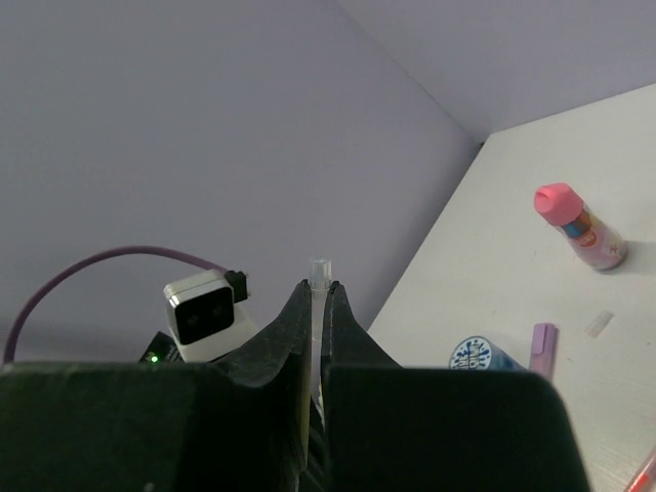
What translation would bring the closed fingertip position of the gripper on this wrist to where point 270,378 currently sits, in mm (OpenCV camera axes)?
(-5, 3, -84)

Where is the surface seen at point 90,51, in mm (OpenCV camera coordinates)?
(-420, -326, 678)

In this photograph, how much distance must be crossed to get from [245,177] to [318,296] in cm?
68.4

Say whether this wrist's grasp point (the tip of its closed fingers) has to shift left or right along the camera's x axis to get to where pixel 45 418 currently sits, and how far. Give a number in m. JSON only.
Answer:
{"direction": "left", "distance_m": 0.017}

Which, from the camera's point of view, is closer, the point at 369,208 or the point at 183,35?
the point at 183,35

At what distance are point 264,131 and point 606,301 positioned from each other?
0.63 metres

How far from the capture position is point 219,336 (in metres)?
0.29

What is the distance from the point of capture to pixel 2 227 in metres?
0.64

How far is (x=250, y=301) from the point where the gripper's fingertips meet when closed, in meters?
0.67

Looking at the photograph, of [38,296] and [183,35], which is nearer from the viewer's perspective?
[38,296]

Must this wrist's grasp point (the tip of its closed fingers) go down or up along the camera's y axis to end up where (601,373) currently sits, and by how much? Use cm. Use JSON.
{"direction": "down", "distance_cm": 11.4}

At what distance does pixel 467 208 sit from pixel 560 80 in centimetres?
27.3

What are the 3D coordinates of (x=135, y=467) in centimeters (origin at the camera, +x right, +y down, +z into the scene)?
(-1.5, 1.6, 2.9)

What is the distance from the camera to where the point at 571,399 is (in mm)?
415

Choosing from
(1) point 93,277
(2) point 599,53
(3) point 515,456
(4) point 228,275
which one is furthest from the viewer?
(1) point 93,277

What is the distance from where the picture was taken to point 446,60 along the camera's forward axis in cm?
81.0

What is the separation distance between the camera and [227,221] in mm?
767

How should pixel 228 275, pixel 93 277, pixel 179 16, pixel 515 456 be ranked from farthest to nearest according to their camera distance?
pixel 179 16, pixel 93 277, pixel 228 275, pixel 515 456

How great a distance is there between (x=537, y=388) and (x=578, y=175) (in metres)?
0.68

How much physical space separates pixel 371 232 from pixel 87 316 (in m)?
0.56

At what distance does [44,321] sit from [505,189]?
2.728ft

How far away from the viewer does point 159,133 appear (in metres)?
0.72

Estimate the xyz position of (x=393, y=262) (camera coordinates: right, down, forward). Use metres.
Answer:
(0.124, 0.044, 0.897)

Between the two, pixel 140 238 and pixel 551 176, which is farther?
pixel 140 238

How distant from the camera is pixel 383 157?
0.89m

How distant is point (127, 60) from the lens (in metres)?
0.70

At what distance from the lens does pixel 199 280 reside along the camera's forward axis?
278mm
